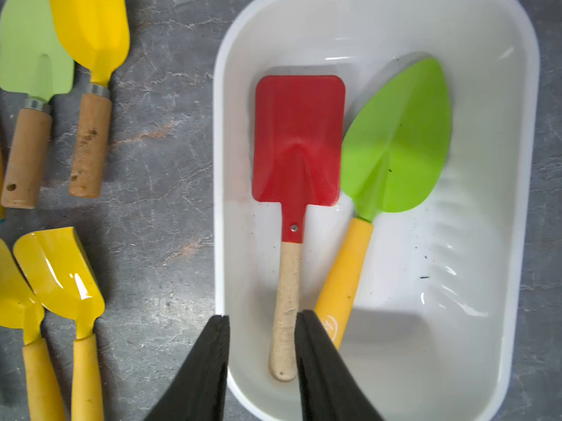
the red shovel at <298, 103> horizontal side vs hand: right
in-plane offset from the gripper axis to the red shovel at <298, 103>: right 3 cm, up 6 cm
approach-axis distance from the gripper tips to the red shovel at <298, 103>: 14 cm
